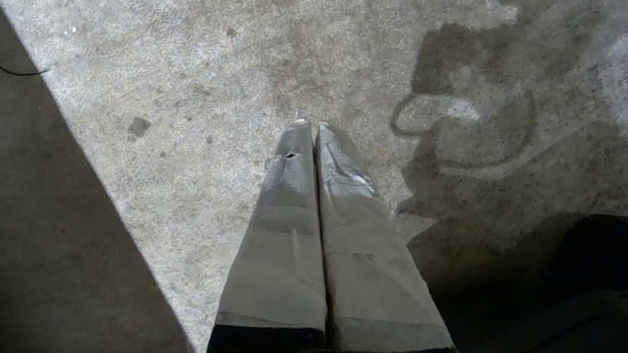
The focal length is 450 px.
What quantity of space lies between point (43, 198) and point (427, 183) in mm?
422

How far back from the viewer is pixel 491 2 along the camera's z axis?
1.375ft

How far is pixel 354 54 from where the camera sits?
431 mm

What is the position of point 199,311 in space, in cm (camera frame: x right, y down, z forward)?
(-14.1, 16.4, 53.7)

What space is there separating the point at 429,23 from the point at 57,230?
457 mm

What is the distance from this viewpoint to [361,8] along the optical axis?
415 mm

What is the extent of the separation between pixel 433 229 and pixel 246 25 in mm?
294

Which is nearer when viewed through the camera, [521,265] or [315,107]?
[315,107]

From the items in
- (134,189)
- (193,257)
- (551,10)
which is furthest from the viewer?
(193,257)

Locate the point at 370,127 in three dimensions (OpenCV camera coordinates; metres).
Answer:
(0.055, -0.050, 0.459)

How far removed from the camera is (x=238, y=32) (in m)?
0.418

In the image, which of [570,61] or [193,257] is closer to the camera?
[570,61]

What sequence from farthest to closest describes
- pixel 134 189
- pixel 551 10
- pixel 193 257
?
pixel 193 257
pixel 134 189
pixel 551 10

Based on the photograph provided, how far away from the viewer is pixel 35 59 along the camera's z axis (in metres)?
0.418

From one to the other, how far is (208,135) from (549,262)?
15.85 inches

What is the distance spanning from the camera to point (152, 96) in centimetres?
43.7

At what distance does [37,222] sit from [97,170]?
10.4 cm

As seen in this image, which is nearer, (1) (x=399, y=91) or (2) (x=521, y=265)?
(1) (x=399, y=91)

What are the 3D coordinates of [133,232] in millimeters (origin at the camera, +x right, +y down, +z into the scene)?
(-206, 65, 494)

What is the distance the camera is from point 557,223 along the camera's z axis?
51.0 cm

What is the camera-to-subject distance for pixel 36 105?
436 millimetres

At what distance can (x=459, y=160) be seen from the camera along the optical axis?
1.563 ft

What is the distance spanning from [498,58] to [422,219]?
0.591ft
